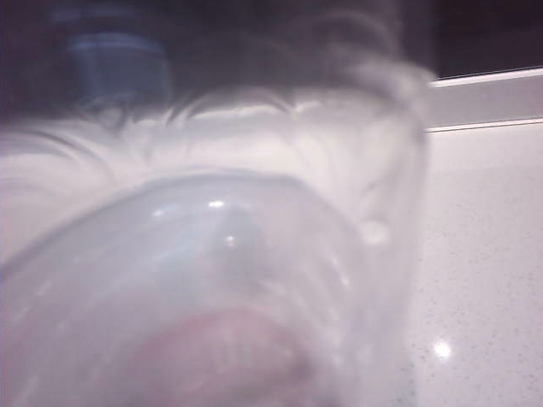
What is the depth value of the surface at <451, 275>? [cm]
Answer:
24.2 centimeters
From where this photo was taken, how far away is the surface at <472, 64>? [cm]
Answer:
45.5 centimeters
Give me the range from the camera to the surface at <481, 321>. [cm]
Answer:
20.6 centimeters
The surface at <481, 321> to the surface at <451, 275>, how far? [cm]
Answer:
4.1 centimeters
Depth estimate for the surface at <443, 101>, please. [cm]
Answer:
46.1 centimeters
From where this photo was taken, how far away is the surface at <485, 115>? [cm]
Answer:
45.4 centimeters
